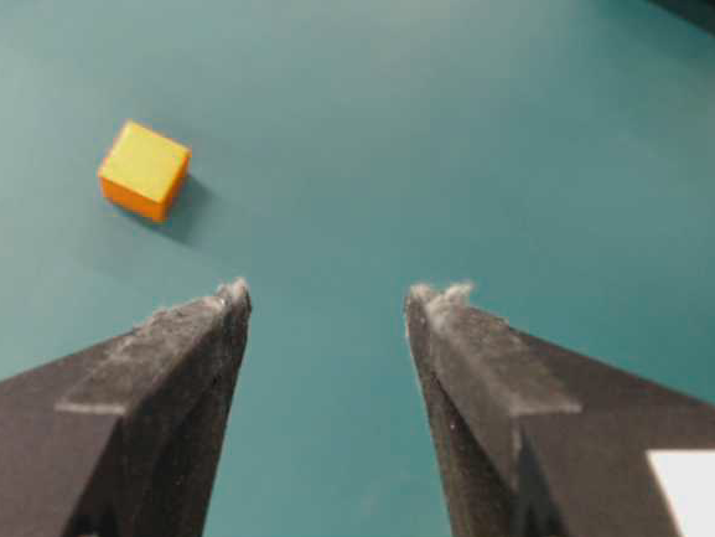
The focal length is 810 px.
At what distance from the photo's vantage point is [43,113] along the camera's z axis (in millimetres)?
316

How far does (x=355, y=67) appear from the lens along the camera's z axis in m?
0.36

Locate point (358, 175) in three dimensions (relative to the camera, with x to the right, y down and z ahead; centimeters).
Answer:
(0.1, -4.0, 34.8)

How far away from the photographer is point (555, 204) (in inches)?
14.59

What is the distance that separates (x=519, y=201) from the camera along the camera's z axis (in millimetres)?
366

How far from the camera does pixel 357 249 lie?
339mm

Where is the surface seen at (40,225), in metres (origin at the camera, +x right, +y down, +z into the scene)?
(-0.121, -0.017, 0.306)

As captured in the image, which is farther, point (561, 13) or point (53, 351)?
point (561, 13)

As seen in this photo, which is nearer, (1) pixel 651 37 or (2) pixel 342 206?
(2) pixel 342 206

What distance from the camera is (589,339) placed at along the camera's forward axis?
0.36m

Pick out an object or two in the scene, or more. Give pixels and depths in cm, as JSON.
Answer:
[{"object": "block", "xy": [144, 170], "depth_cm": 29.9}]

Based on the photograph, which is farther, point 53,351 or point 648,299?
point 648,299

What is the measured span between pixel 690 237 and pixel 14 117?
306mm

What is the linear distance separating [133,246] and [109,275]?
0.01m

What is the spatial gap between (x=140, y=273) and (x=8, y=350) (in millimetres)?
55

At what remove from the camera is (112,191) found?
0.30m

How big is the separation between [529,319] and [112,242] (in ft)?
0.59

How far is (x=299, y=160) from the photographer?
0.34 m
